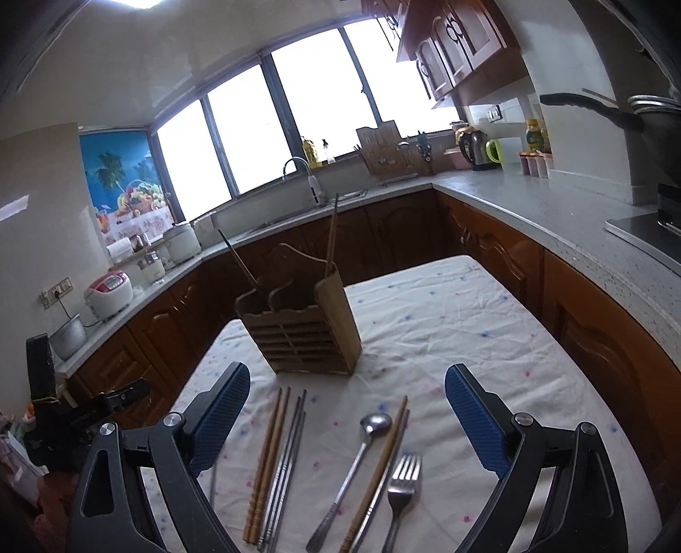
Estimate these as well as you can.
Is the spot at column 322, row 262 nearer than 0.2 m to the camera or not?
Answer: No
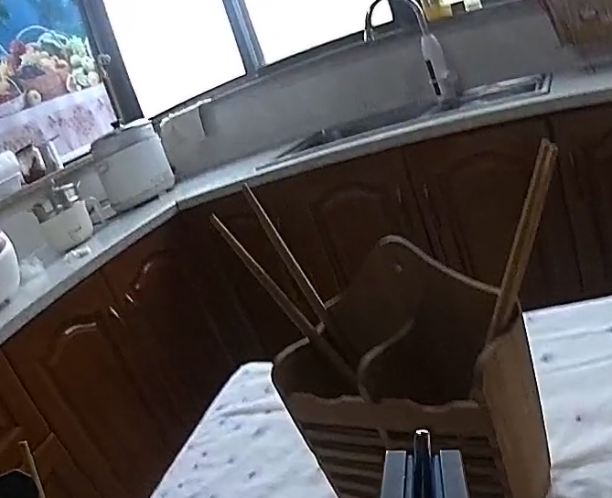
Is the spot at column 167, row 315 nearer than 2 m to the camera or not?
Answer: Yes
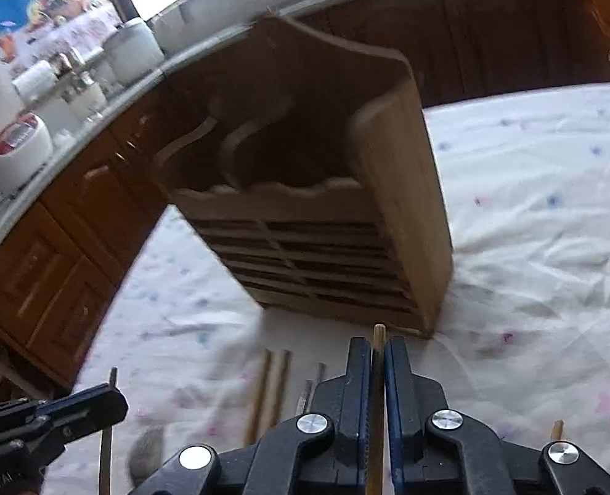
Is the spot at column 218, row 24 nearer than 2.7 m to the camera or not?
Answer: Yes
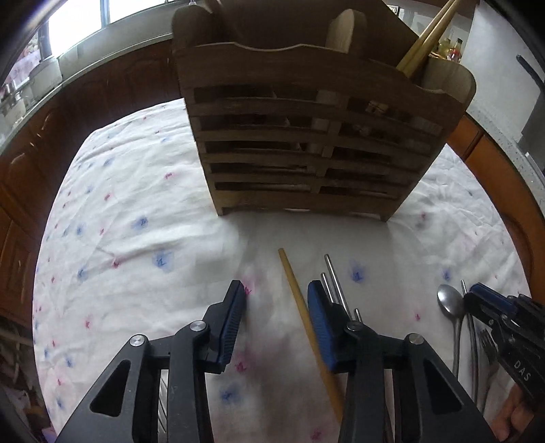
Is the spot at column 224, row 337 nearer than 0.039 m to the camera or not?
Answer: No
